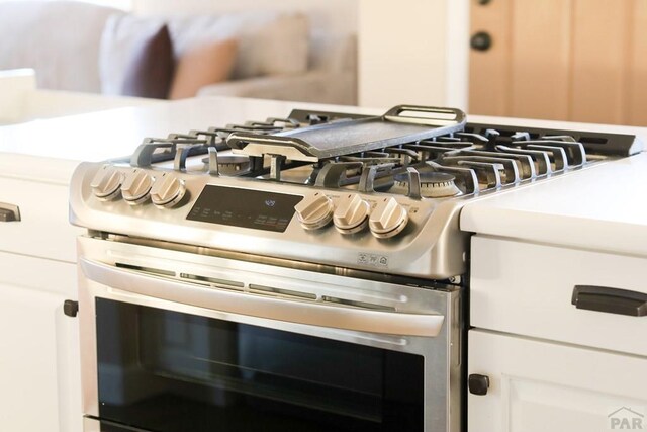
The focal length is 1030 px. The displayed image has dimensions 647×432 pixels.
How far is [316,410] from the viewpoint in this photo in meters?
1.38

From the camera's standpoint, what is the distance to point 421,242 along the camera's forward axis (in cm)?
123

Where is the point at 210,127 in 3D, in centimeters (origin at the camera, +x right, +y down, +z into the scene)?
(-20, -15, 180)

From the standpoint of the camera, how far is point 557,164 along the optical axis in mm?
1484

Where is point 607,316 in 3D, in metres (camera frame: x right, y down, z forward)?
(0.33, 0.12, 1.20)

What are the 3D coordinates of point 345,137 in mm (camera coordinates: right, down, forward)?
(33, -118, 1548)

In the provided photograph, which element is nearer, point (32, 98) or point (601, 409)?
point (601, 409)

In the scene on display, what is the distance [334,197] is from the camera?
4.30ft

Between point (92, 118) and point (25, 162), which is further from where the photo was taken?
point (92, 118)

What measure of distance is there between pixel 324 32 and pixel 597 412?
396 centimetres

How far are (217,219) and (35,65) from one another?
4.48 m

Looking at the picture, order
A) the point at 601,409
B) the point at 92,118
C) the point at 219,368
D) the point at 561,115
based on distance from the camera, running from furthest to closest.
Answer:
1. the point at 561,115
2. the point at 92,118
3. the point at 219,368
4. the point at 601,409

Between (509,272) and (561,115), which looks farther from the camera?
(561,115)

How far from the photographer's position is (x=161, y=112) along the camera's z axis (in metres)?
2.18

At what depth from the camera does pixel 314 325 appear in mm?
1343

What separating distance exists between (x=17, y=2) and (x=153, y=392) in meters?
4.57

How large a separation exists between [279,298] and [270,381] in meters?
0.14

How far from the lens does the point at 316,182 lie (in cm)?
138

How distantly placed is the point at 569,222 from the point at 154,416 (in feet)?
2.35

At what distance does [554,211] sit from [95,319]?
749mm

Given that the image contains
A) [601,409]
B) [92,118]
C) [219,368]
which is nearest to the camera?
[601,409]

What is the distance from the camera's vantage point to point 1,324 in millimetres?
1833

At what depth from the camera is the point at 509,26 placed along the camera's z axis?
348 cm
